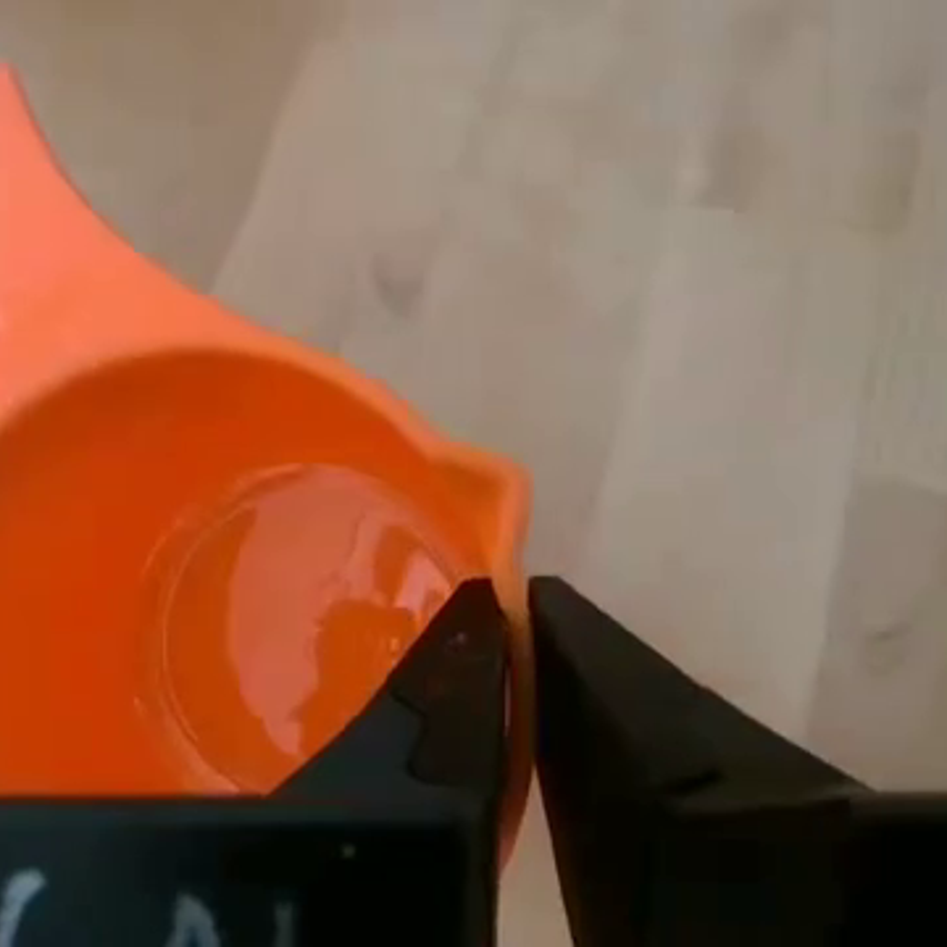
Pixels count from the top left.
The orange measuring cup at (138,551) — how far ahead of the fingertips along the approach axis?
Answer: 1.8cm
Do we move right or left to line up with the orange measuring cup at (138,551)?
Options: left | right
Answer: left
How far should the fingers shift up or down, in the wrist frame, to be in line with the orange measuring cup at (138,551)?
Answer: Up 0.3cm
